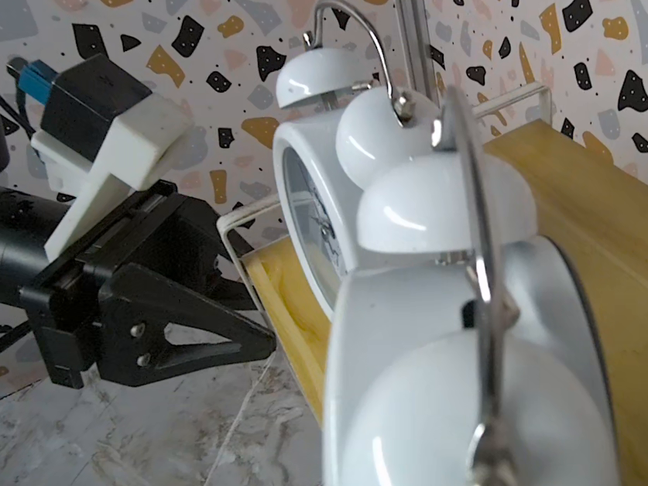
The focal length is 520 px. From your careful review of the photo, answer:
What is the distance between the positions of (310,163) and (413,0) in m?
0.663

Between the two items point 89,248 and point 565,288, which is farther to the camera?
point 89,248

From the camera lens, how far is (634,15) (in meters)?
0.404

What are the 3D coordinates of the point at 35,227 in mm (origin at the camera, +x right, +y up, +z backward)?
(-138, 7, -321)

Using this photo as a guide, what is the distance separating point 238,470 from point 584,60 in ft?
1.781

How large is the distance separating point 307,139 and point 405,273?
88mm

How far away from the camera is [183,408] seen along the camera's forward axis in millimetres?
691

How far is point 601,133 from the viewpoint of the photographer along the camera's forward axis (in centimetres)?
49.9

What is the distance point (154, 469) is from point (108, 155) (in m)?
0.463

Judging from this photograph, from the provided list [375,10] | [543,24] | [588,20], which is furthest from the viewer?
[375,10]

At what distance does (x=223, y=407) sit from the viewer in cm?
67.1

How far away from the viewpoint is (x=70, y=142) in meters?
0.287

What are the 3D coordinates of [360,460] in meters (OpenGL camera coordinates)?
(0.005, -0.028, -0.072)

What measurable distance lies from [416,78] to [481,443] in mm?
812

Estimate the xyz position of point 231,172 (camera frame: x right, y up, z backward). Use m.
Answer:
(-0.121, 0.094, -0.828)

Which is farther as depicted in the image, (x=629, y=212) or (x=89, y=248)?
(x=89, y=248)

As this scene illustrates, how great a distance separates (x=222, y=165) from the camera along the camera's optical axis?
0.820 meters

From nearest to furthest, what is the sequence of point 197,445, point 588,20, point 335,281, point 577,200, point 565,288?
point 565,288, point 335,281, point 577,200, point 588,20, point 197,445

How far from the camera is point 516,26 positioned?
568mm

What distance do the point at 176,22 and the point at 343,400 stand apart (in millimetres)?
713

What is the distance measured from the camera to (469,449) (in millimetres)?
65

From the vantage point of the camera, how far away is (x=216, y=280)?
347 millimetres
